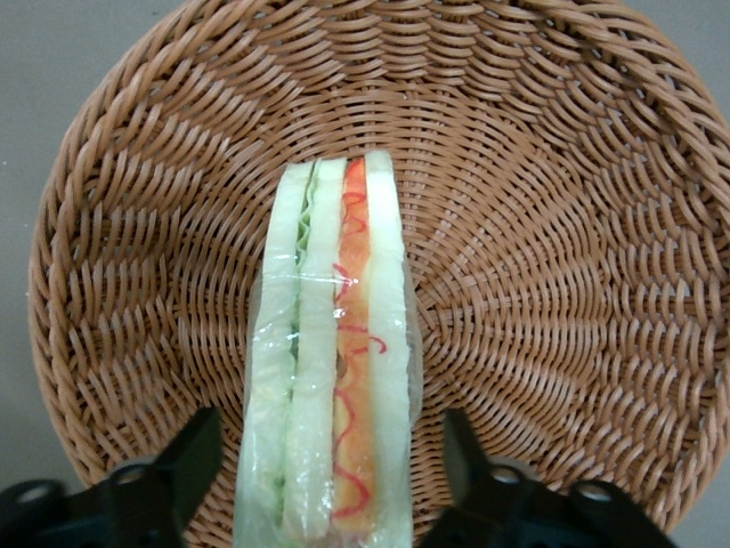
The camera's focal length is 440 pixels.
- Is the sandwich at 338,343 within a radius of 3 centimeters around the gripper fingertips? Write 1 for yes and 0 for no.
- 0
